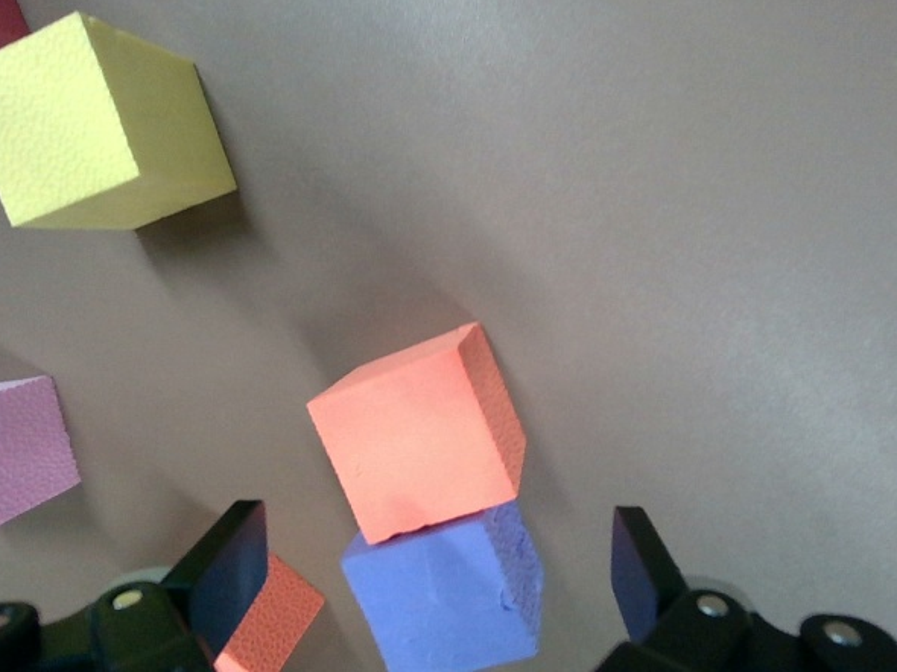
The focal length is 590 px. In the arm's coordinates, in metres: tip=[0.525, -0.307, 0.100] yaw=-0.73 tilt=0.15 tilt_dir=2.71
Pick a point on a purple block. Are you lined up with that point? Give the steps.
Purple block: at (32, 467)
Going straight down, the gripper lands at: (469, 468)
Offset right in the picture ≈ -0.222 m
Offset up in the picture ≈ -0.025 m
Picture right, in the arm's axes = (cos(yaw), sin(yaw)) = (cos(-0.73), sin(-0.73)) = (0.745, -0.667)
Picture up, in the arm's axes = (-sin(yaw), cos(yaw)) = (0.667, 0.745)
Move = offset right × picture right + offset up × picture up = -0.222 × (0.745, -0.667) + (-0.025) × (0.667, 0.745) = (-0.182, 0.129) m
New position = tip + move = (0.525, -0.307) + (-0.182, 0.129) = (0.343, -0.178) m
Length of the move = √((-0.182)² + 0.129²) = 0.223 m
Lined up (within 0.02 m)? 0.223 ≥ 0.02, so no
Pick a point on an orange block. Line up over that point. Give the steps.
Orange block: at (420, 432)
Going straight down, the gripper lands at: (469, 468)
Offset right in the picture ≈ -0.017 m
Offset up in the picture ≈ 0.013 m
Picture right, in the arm's axes = (cos(yaw), sin(yaw)) = (cos(-0.73), sin(-0.73)) = (0.745, -0.667)
Picture up, in the arm's axes = (-sin(yaw), cos(yaw)) = (0.667, 0.745)
Move = offset right × picture right + offset up × picture up = -0.017 × (0.745, -0.667) + 0.013 × (0.667, 0.745) = (-0.004, 0.021) m
New position = tip + move = (0.525, -0.307) + (-0.004, 0.021) = (0.521, -0.286) m
Length of the move = √((-0.004)² + 0.021²) = 0.021 m
Already lined up (within 0.02 m)? 0.021 ≥ 0.02, so no
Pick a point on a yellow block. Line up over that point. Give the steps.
Yellow block: at (102, 140)
Going straight down, the gripper lands at: (469, 468)
Offset right in the picture ≈ -0.130 m
Offset up in the picture ≈ 0.120 m
Picture right, in the arm's axes = (cos(yaw), sin(yaw)) = (cos(-0.73), sin(-0.73)) = (0.745, -0.667)
Picture up, in the arm's axes = (-sin(yaw), cos(yaw)) = (0.667, 0.745)
Move = offset right × picture right + offset up × picture up = -0.130 × (0.745, -0.667) + 0.120 × (0.667, 0.745) = (-0.017, 0.176) m
New position = tip + move = (0.525, -0.307) + (-0.017, 0.176) = (0.508, -0.131) m
Length of the move = √((-0.017)² + 0.176²) = 0.177 m
Already lined up (within 0.02 m)? 0.177 ≥ 0.02, so no
